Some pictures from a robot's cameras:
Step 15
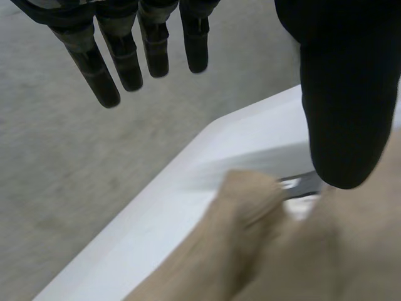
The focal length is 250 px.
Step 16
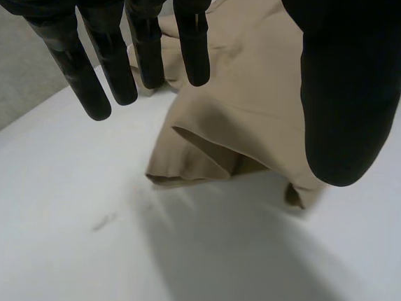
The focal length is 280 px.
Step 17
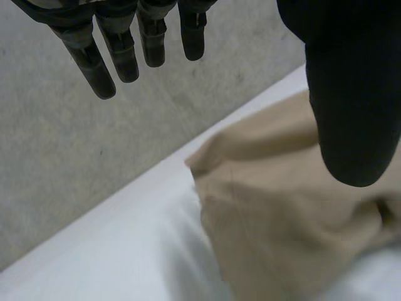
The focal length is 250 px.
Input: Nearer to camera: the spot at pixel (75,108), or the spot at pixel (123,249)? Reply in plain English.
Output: Going with the spot at pixel (123,249).
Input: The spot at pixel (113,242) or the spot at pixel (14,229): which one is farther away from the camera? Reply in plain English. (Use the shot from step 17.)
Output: The spot at pixel (14,229) is farther.
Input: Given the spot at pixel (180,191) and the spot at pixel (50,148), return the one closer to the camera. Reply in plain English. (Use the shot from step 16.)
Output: The closer one is the spot at pixel (180,191).
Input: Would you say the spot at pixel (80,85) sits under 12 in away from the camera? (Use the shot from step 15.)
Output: no
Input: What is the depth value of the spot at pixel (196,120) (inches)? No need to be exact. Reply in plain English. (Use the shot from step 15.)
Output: The spot at pixel (196,120) sits about 36 in away.
